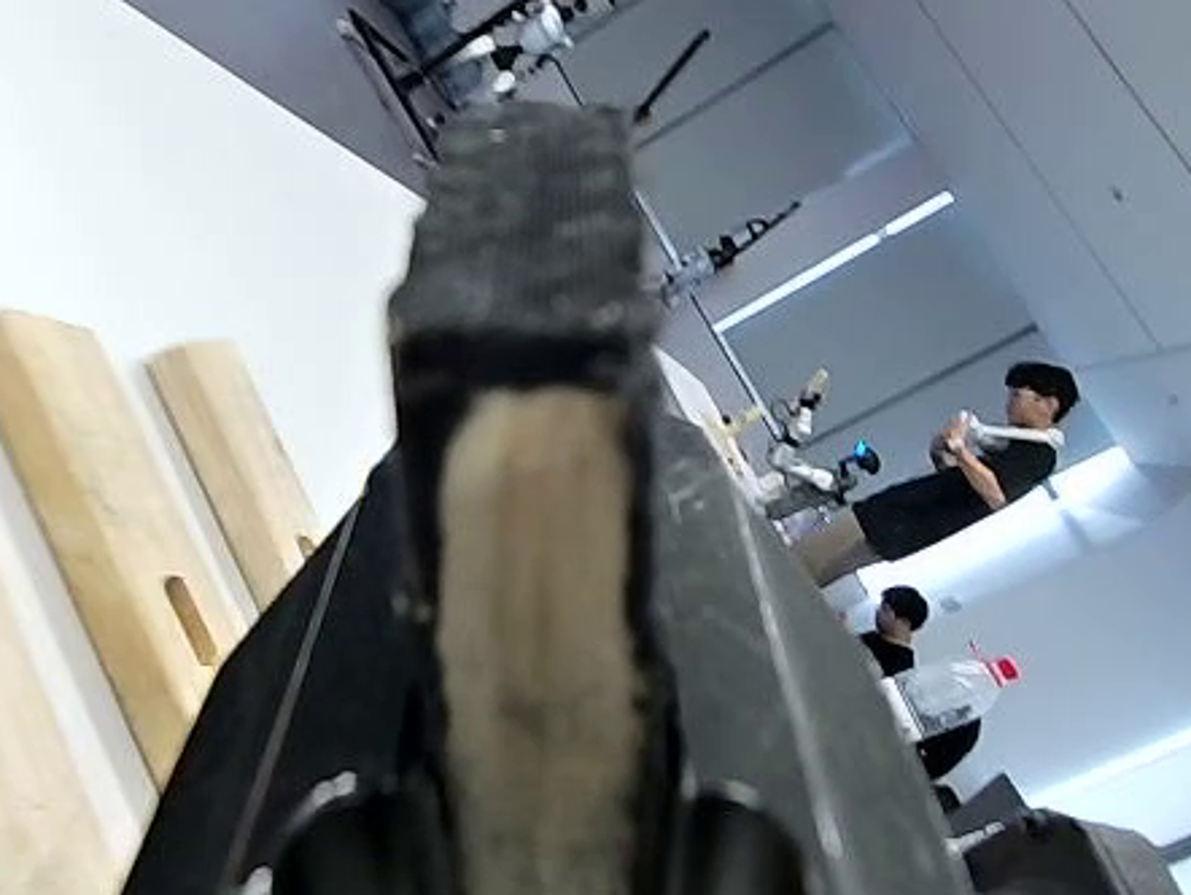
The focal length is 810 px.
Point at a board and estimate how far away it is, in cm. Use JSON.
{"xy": [241, 465], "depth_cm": 31.7}
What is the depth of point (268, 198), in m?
0.513
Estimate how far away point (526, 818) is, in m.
0.061
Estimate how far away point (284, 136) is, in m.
0.592
